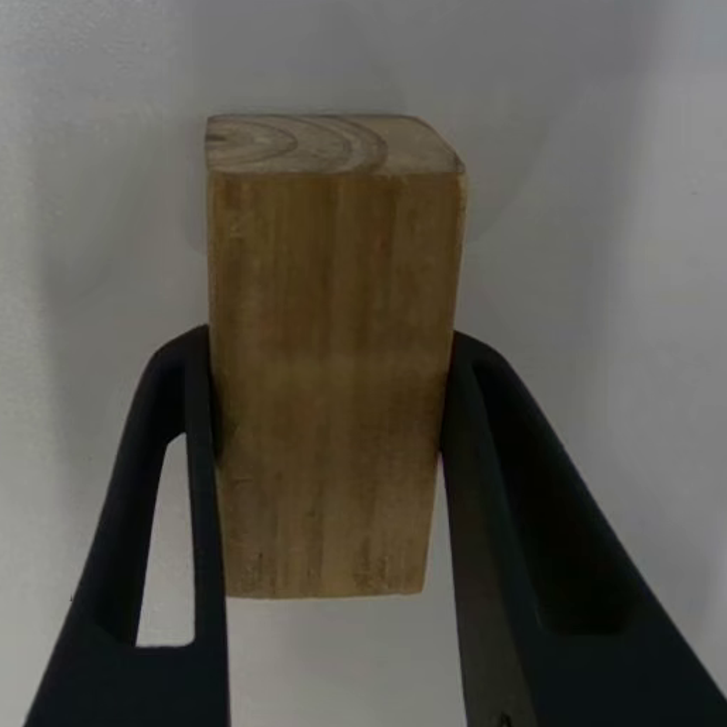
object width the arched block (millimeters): 28
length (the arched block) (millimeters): 62
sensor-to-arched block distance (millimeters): 104
